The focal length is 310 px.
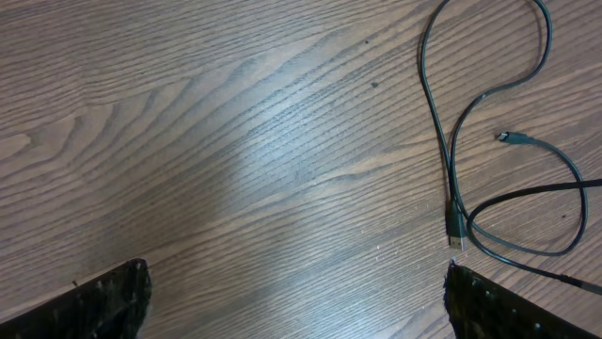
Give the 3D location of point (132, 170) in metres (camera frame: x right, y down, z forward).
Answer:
(-0.141, 0.001, 0.251)

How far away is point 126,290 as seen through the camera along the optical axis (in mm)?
82

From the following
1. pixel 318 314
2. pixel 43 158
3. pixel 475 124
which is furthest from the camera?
pixel 475 124

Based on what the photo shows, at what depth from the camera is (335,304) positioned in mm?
287

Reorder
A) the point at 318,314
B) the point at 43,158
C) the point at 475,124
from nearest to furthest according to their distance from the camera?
the point at 43,158 < the point at 318,314 < the point at 475,124

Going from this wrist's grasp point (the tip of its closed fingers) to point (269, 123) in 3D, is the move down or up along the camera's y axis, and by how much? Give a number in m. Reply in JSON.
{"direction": "up", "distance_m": 0.075}

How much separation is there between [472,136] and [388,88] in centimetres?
10.3

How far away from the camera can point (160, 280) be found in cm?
25.7

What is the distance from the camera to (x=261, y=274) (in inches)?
10.75

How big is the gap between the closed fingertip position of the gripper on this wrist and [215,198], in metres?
0.185

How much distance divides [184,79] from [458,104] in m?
0.261

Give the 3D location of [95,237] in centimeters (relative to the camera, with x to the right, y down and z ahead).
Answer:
(-16.9, 5.5, 24.7)

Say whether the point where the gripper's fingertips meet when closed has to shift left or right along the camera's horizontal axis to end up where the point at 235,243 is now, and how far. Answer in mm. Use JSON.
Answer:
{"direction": "left", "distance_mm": 58}

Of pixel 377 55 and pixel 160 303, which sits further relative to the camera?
pixel 377 55

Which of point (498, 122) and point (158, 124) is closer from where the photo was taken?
point (158, 124)

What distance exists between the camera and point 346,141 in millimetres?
285

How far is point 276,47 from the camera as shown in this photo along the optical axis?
0.270 meters

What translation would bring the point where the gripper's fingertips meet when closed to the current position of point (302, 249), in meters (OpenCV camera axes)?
(0.001, 0.038, 0.184)

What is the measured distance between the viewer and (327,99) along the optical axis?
28.0 cm

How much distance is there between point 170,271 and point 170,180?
7.8 centimetres

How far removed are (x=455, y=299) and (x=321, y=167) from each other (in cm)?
19.8

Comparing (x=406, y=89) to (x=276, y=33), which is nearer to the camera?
(x=276, y=33)

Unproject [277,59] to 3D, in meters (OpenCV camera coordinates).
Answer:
(-0.022, -0.098, 0.271)

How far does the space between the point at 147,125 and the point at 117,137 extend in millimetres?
25

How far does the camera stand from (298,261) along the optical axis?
0.916 ft

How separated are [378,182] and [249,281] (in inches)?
5.88

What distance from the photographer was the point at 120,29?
0.246 m
